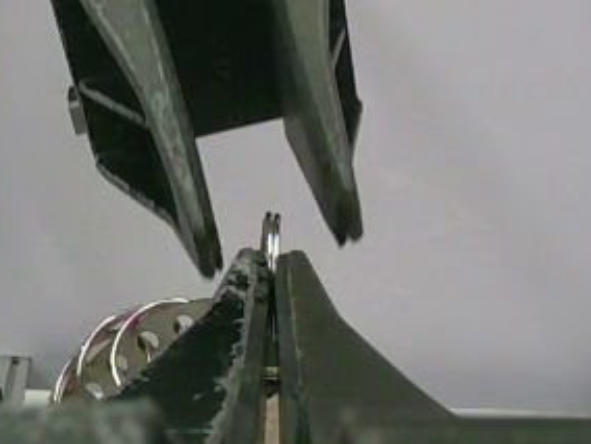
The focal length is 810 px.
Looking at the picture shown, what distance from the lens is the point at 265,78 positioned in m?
0.23

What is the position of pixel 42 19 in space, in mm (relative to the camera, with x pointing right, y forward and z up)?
(-238, 746, 190)

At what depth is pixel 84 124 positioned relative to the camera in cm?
21.9

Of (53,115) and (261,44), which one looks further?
(53,115)

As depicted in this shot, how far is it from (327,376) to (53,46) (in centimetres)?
73.1

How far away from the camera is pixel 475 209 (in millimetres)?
906

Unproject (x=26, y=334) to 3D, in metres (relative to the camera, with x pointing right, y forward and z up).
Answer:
(-0.276, 0.832, -0.114)

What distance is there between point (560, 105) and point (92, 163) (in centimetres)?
50.4

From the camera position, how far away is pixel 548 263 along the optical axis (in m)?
0.95

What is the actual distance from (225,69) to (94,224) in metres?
0.63

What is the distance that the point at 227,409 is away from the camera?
0.255 ft

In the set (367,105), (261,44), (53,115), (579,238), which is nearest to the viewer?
(261,44)

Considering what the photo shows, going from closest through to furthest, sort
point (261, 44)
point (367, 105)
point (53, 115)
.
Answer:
point (261, 44)
point (53, 115)
point (367, 105)

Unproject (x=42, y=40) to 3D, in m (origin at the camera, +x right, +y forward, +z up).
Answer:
(-0.240, 0.753, 0.172)

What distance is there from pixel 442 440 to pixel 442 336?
0.94 metres

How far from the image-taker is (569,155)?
90.6cm

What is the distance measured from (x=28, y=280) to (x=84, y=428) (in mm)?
841

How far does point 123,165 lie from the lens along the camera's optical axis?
0.21 m

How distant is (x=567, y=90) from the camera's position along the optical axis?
34.62 inches

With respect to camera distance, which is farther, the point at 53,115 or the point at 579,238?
the point at 579,238

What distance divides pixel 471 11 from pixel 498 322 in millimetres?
364

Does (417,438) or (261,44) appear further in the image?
(261,44)

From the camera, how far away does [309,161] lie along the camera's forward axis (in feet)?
0.58
